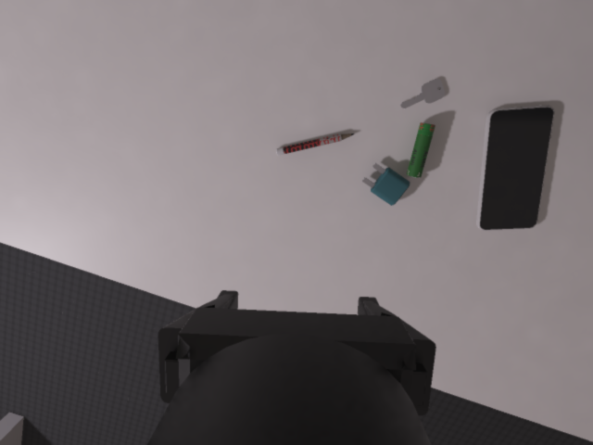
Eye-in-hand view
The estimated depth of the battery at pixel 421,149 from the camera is 42.0 cm.
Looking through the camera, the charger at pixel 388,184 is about 43.8 cm away.
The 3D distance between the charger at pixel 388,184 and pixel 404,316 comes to 20.8 cm.
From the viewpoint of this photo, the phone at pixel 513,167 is 42.7 cm away.
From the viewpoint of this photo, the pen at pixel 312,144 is 43.6 cm away.
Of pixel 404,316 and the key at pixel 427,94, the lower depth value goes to the key at pixel 427,94.
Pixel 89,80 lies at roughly 44.1 cm from the camera.
